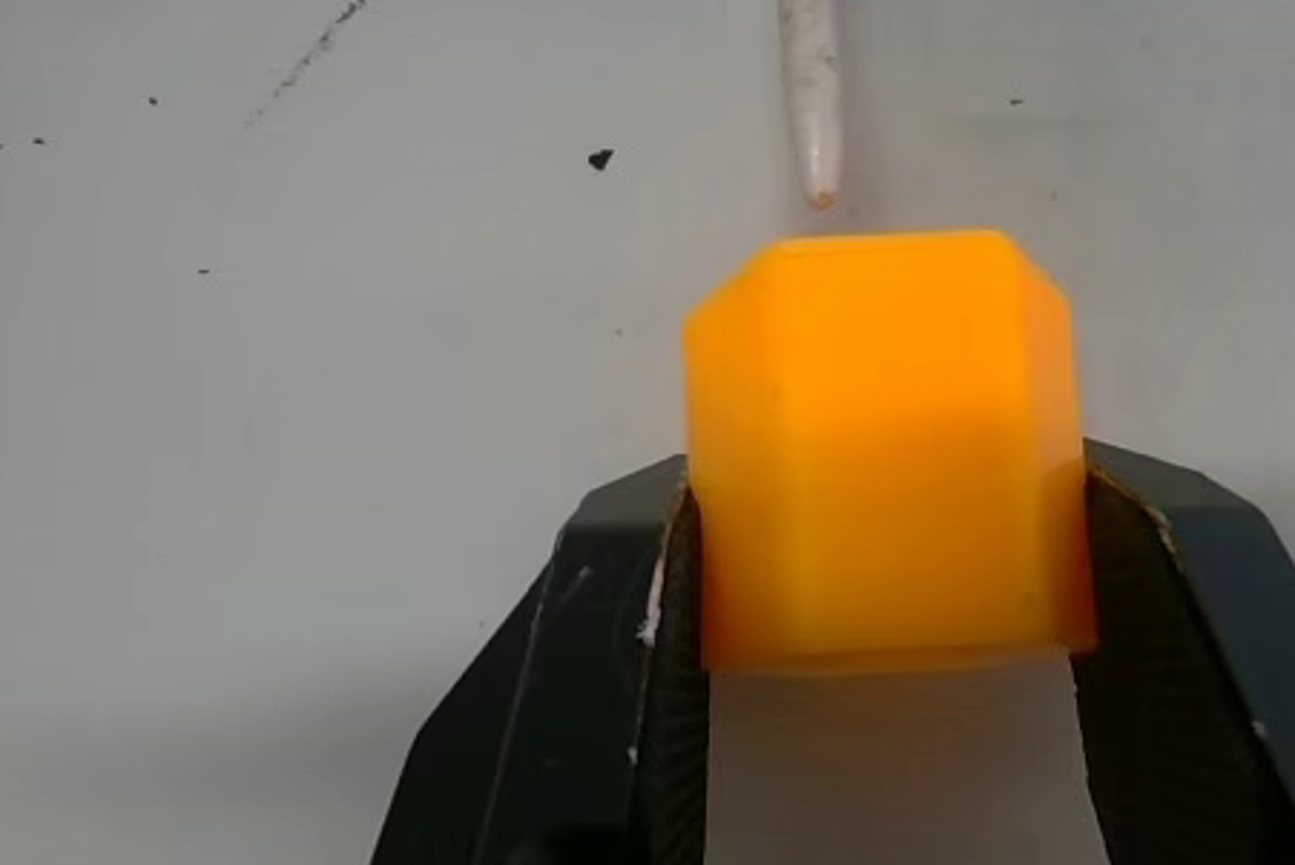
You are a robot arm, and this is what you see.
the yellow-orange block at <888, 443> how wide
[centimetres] Close to 3.0 centimetres.
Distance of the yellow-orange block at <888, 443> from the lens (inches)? That's 3.1 inches.
